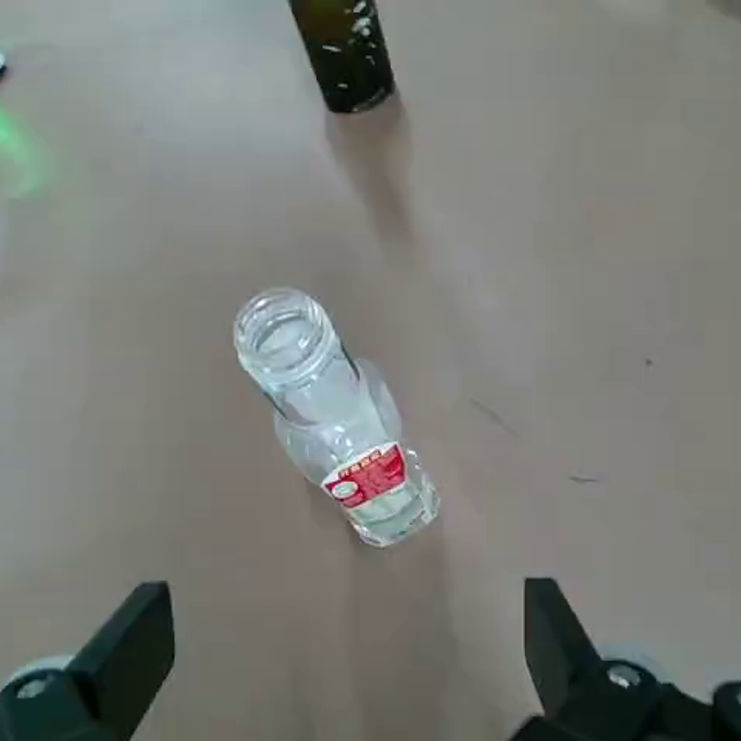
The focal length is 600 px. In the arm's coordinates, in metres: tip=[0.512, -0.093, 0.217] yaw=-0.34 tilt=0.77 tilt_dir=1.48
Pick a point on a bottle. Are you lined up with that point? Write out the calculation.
Bottle: at (338, 423)
Spot straight below the gripper: (467, 696)
Offset right in the picture ≈ -0.032 m
Offset up in the picture ≈ 0.096 m
Picture right, in the arm's axes = (cos(yaw), sin(yaw)) = (cos(-0.34), sin(-0.34)) = (0.943, -0.333)
Picture up, in the arm's axes = (-sin(yaw), cos(yaw)) = (0.333, 0.943)
Move = offset right * picture right + offset up * picture up = -0.032 * (0.943, -0.333) + 0.096 * (0.333, 0.943) = (0.002, 0.101) m
Target = tip + move = (0.512, -0.093) + (0.002, 0.101) = (0.514, 0.008) m
Length of the move = sqrt(0.002^2 + 0.101^2) = 0.101 m
Lined up (within 0.02 m)? 0.101 >= 0.02, so no
